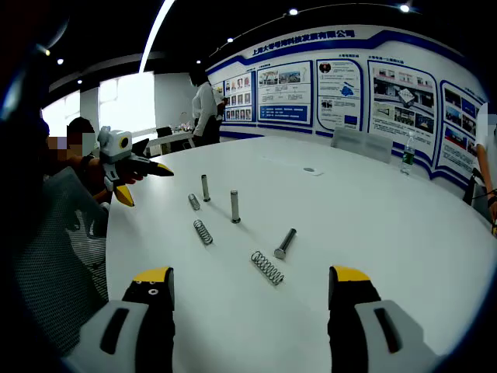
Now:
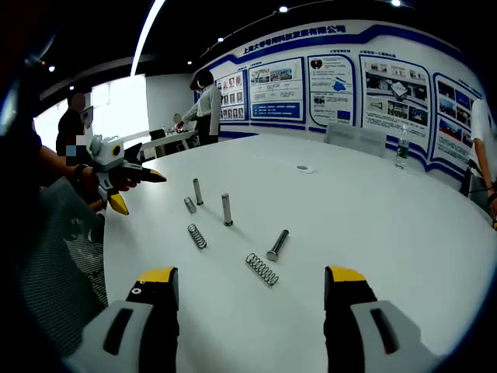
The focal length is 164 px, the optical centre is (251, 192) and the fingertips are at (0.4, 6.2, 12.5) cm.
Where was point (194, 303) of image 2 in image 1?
[194, 302]
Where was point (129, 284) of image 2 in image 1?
[127, 282]
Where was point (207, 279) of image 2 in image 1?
[211, 275]
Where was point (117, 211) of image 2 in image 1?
[122, 203]
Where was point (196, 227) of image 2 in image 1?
[202, 223]
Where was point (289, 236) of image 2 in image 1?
[296, 235]
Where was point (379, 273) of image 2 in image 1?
[382, 273]
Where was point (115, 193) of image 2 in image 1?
[121, 184]
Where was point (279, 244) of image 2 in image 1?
[287, 242]
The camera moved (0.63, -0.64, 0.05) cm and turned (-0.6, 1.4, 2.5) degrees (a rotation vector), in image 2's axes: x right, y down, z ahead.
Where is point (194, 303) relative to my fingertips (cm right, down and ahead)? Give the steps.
In image 1: (194, 302)
Lens distortion: too large to triangulate
Depth ≈ 15.0 cm
Right of the camera ≈ -6.6 cm
Down from the camera ≈ 12.8 cm
Offset = (right, down, depth) - fingertips = (-6.6, 12.8, 15.0) - (0.4, 6.2, 12.5) = (-7.0, 6.6, 2.5) cm
Would the fingertips close on that exact spot? no
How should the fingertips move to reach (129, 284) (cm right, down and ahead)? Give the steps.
In image 1: (127, 282)
Lens distortion: too large to triangulate
Depth ≈ 15.6 cm
Right of the camera ≈ -17.2 cm
Down from the camera ≈ 12.9 cm
Offset = (right, down, depth) - fingertips = (-17.2, 12.9, 15.6) - (0.4, 6.2, 12.5) = (-17.6, 6.7, 3.1) cm
Would the fingertips close on that exact spot? no
